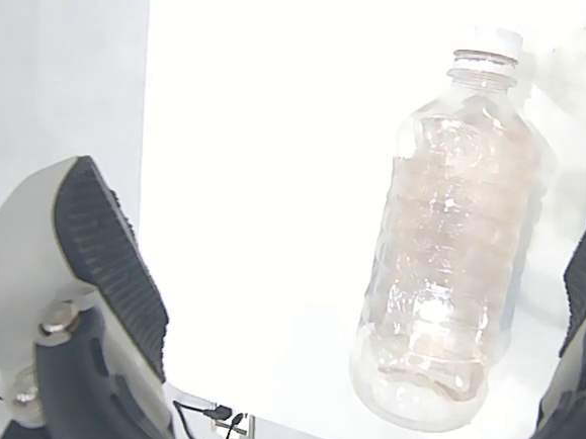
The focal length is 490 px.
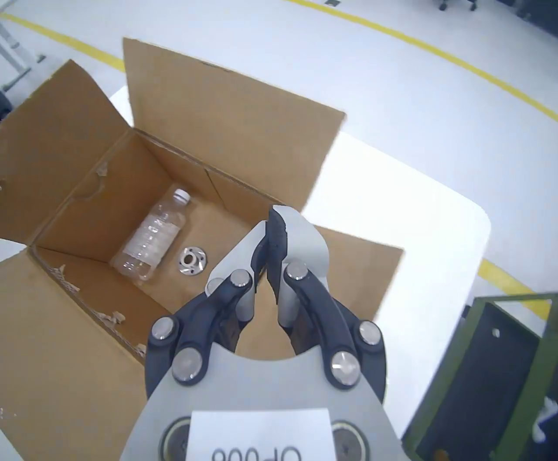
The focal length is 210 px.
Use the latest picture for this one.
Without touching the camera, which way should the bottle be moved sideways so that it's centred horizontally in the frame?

right

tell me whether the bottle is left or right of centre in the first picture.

right

